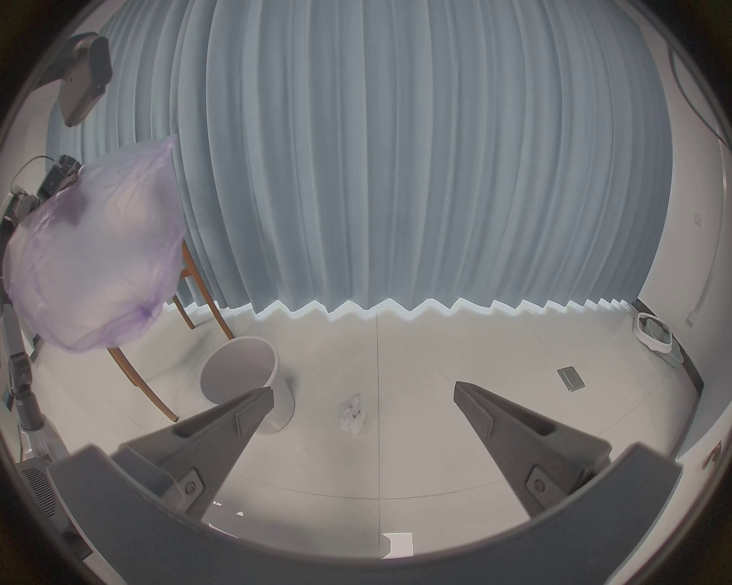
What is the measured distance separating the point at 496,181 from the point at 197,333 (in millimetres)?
1544

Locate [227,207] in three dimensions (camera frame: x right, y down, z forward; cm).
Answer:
(-56.3, -35.9, 66.7)

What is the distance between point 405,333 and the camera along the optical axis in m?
0.84

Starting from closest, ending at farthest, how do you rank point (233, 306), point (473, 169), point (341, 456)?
point (341, 456) → point (473, 169) → point (233, 306)

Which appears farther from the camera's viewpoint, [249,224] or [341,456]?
[249,224]

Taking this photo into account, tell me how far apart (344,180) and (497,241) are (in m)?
0.69

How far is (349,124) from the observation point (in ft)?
1.81

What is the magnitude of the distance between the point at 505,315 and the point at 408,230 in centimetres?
68.8

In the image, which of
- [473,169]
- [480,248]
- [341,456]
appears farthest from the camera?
[480,248]

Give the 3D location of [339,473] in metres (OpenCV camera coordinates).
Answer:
(-0.068, 0.474, 0.410)

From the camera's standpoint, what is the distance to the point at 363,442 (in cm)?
48.4

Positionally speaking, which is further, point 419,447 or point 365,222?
point 365,222

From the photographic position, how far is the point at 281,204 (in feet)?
2.33

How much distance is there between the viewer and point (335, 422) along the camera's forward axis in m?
0.53

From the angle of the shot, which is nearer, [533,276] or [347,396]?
[347,396]

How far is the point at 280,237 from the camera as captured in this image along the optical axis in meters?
0.76

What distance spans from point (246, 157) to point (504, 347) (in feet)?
4.47

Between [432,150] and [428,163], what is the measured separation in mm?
48

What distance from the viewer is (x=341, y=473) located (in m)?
0.41

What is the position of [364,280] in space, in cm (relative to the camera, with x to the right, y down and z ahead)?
(-0.2, -6.2, 85.1)

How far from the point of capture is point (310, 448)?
464 millimetres

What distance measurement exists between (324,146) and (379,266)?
20.61 inches

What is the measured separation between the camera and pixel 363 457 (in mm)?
447
